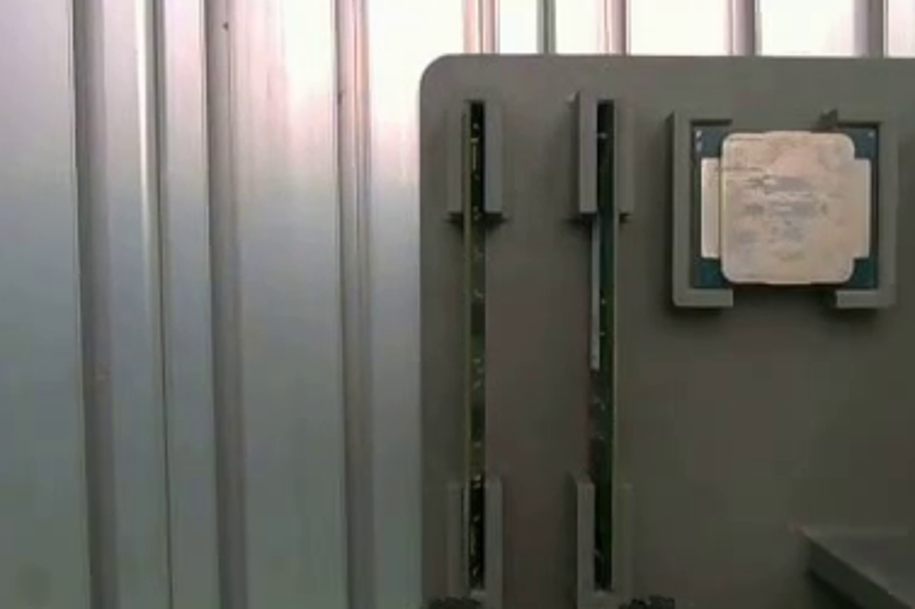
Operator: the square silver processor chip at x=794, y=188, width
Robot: About 4cm across.
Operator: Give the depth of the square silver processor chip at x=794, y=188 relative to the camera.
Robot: The square silver processor chip at x=794, y=188 sits about 27cm away.
